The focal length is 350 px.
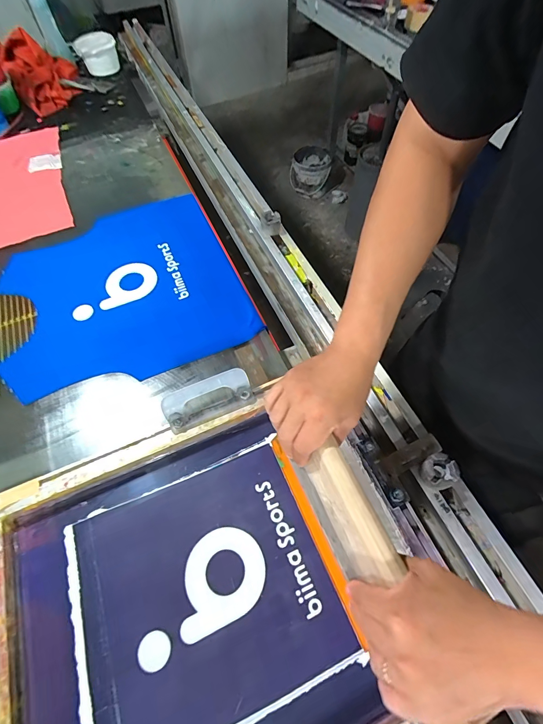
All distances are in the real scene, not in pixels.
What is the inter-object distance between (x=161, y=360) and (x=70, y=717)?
15.87 inches

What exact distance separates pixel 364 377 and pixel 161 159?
29.75 inches

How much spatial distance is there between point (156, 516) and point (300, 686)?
0.23 meters

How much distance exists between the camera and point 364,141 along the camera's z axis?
72.95 inches

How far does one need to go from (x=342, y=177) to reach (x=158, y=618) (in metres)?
2.10

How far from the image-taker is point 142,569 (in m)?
0.41

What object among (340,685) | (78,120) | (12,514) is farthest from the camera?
(78,120)

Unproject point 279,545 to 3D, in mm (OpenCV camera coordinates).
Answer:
(10, 218, 421)

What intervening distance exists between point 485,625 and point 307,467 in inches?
7.65

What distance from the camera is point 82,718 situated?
0.35 meters

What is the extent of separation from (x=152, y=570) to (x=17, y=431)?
29.1cm

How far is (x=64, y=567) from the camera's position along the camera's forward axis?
0.42m

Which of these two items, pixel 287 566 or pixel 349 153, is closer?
pixel 287 566

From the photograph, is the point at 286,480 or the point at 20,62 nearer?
the point at 286,480

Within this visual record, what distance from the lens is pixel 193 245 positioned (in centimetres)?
67.3

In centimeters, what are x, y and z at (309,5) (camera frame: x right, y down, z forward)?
(16.5, -156.4, 146.6)

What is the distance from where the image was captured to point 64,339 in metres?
0.56

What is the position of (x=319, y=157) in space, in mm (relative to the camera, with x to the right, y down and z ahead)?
(275, -1177, 1947)

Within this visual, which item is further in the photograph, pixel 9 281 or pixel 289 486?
pixel 9 281

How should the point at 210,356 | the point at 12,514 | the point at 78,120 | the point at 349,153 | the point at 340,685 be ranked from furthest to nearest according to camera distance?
the point at 349,153 > the point at 78,120 > the point at 210,356 > the point at 12,514 > the point at 340,685

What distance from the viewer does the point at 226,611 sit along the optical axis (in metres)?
0.39

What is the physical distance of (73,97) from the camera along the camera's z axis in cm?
93.6

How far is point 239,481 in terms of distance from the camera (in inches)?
18.06
